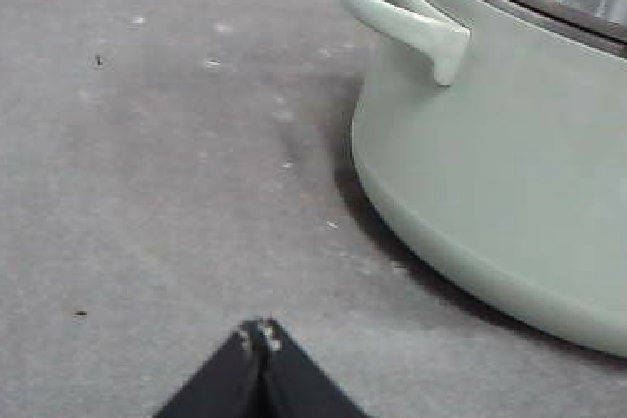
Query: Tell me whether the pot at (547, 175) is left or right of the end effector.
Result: right
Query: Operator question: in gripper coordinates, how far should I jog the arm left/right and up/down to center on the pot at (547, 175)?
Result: right 10.9 cm; down 2.3 cm
